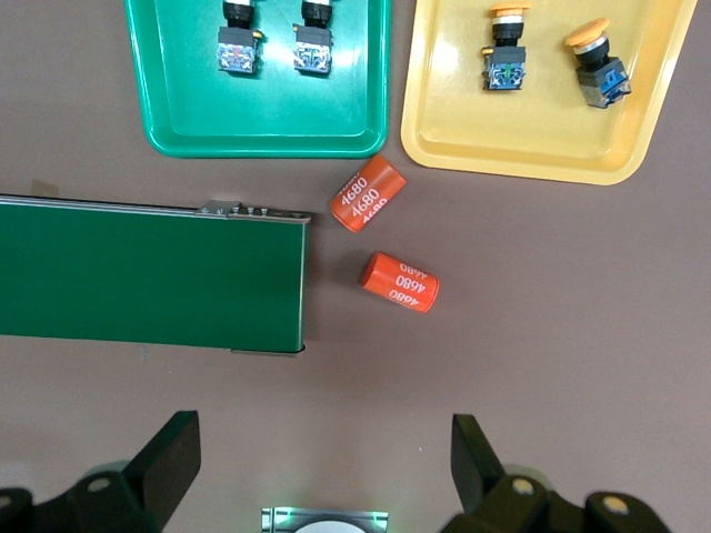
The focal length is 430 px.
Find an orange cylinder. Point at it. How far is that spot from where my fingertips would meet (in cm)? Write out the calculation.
Where the fingertips would meet: at (330, 424), depth: about 16.4 cm
Orange cylinder: at (393, 280), depth: about 49.3 cm
Ahead = object depth - fingertip depth = 49.3 - 16.4 = 32.9 cm
Right of the fingertips: about 5.1 cm
Down from the fingertips: about -4.6 cm
Total distance = sqrt(ahead^2 + right^2 + down^2) = sqrt(32.9^2 + 5.1^2 + (-4.6)^2) = 33.6 cm
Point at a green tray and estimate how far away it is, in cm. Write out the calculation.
Pixel: (201, 111)
Edge pixels: (137, 79), (388, 79)
Size in the image = 388 - 137 = 251 px
Physical size: about 25.2 cm
Depth = focal length * physical size / size in the image = 430 * 25.2 / 251 = 43.2 cm
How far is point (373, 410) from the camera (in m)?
0.602
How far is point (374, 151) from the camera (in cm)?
45.9
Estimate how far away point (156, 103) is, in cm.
44.1
